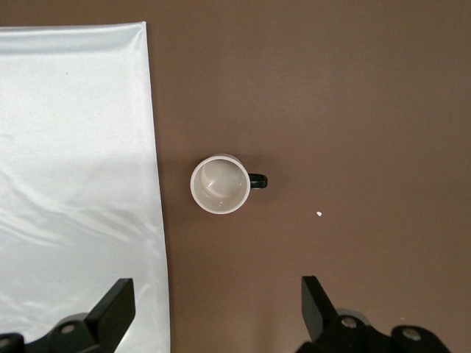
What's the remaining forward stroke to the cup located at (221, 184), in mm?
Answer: Along where the gripper points, the separation between its tips and the cup located at (221, 184) is 377 millimeters.
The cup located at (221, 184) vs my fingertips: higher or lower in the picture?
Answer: The cup located at (221, 184) is higher in the picture.
